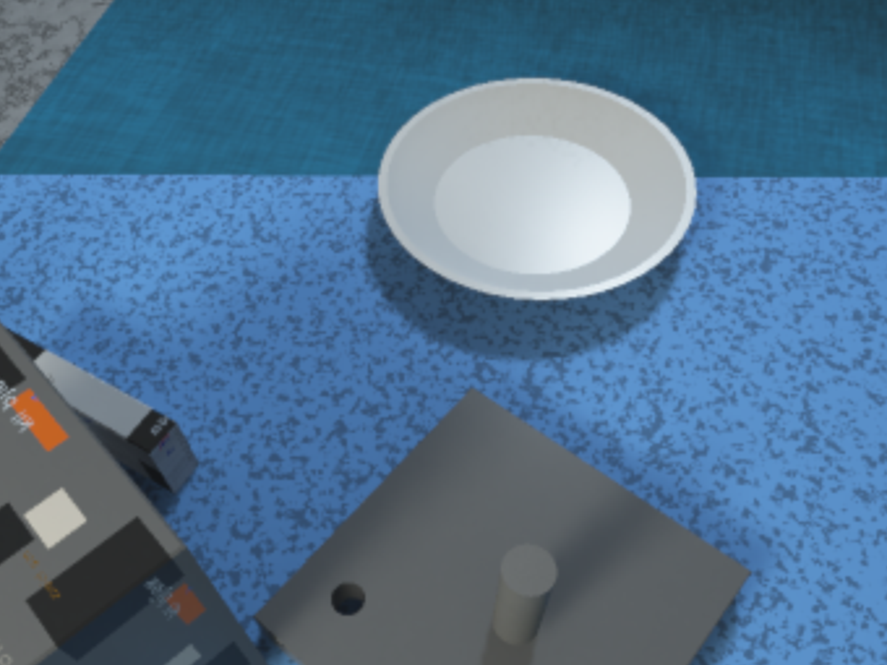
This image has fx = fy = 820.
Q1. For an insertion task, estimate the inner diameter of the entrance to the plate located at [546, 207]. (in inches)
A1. 5.3

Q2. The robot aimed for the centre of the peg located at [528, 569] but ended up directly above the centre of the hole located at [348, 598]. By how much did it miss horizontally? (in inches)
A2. 2.2

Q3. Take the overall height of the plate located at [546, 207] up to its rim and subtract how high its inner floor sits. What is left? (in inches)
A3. 0.5

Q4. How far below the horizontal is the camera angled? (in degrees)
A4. 53

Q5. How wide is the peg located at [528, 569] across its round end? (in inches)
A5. 0.6

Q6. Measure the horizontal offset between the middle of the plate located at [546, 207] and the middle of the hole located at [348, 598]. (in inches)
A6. 8.4

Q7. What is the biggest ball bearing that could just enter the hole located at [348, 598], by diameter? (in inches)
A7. 0.5

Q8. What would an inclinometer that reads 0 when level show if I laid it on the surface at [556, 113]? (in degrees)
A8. 31

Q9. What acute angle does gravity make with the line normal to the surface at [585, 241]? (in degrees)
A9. 0

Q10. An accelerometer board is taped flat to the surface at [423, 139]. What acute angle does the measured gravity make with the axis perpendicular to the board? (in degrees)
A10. 32

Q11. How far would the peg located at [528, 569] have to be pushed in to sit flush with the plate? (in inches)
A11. 1.9

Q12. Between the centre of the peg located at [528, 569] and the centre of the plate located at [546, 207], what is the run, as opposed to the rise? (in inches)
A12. 8.1

